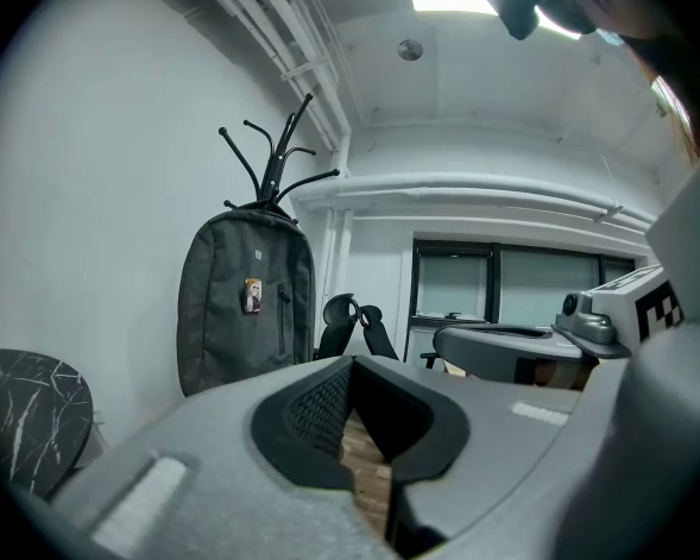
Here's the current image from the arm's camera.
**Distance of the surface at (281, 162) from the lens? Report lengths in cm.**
47.1

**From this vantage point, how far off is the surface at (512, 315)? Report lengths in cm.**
153.0

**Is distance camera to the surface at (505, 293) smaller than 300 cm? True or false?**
True.

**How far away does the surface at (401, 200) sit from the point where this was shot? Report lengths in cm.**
145.5

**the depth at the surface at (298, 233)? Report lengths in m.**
0.419

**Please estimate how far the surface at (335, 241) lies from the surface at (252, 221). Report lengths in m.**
1.462

